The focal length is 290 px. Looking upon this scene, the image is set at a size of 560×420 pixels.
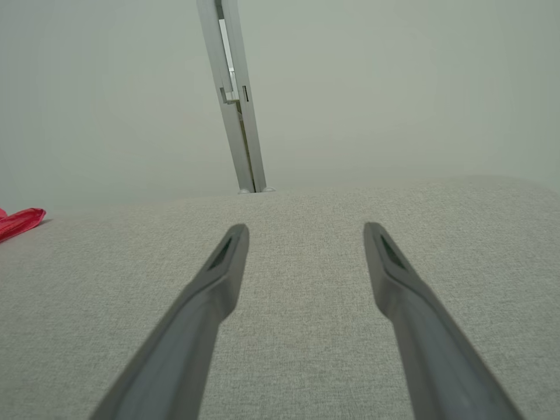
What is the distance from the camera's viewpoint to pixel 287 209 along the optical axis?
40.8cm

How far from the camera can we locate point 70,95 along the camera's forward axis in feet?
2.331

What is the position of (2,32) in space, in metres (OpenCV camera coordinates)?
(-0.634, -0.406, 0.647)

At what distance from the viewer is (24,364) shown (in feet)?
0.794

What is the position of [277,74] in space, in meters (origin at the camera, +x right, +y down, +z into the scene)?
(-0.004, -0.306, 0.650)

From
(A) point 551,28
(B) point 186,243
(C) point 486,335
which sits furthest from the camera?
(A) point 551,28

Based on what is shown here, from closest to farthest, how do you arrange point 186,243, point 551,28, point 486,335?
point 486,335 < point 186,243 < point 551,28

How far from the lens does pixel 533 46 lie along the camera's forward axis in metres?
0.565

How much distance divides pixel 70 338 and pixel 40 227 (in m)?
0.300

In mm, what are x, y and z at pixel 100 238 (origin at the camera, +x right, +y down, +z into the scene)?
(-244, 39, 400)

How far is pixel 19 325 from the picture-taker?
0.278 metres

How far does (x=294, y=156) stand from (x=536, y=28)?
22.97 inches

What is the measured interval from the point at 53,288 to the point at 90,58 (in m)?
0.583

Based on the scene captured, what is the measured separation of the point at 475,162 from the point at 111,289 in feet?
2.643

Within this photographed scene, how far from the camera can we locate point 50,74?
2.258 feet

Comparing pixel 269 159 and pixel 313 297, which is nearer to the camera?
pixel 313 297

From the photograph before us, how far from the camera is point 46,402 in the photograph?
0.700ft

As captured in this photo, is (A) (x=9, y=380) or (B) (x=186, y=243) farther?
(B) (x=186, y=243)

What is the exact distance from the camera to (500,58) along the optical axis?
0.583 m

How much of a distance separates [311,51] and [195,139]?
13.72 inches

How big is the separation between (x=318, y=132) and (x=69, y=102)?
618mm

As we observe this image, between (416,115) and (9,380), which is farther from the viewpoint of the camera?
(416,115)

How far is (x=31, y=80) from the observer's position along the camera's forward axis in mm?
698
